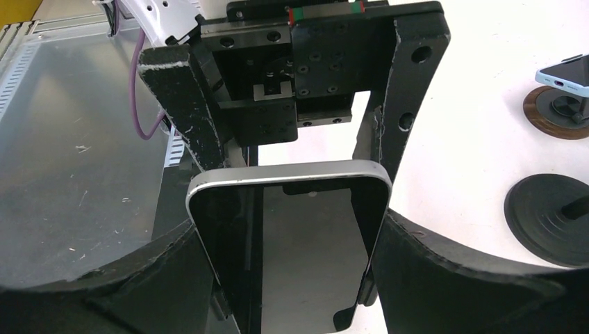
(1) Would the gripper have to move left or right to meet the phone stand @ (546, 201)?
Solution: Right, that's it.
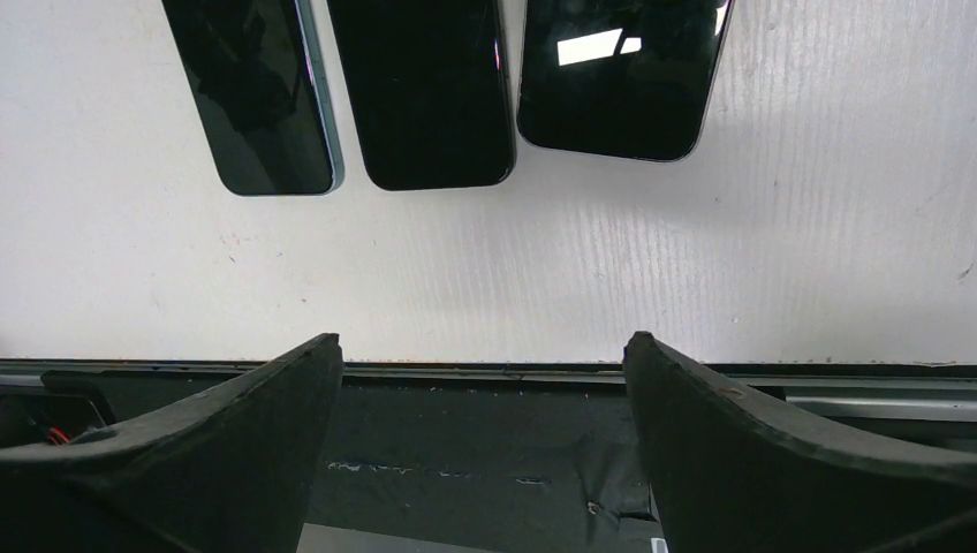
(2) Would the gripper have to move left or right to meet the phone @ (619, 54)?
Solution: Right, that's it.
